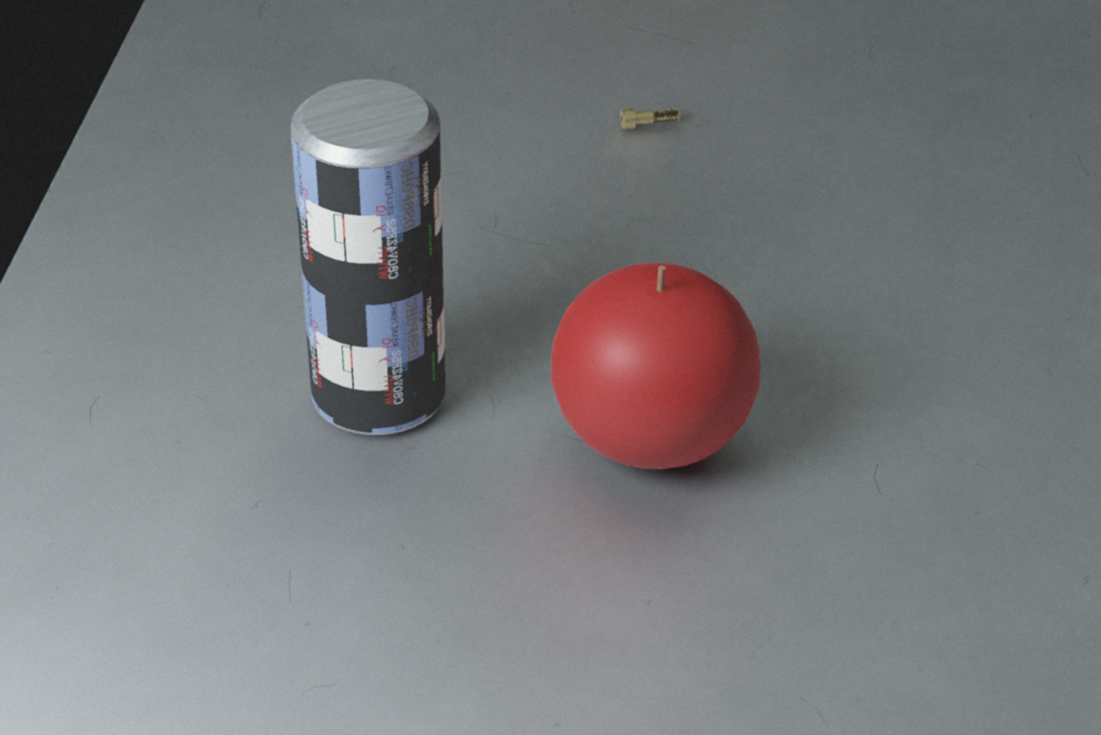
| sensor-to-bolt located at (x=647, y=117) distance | 96.7 cm. |
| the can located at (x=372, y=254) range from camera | 74.3 cm. |
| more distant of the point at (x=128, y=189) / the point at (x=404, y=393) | The point at (x=128, y=189). |
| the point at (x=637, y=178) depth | 94.0 cm. |
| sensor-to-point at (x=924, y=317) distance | 86.7 cm. |
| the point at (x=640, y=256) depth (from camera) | 89.6 cm. |
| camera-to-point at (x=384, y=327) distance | 76.6 cm. |
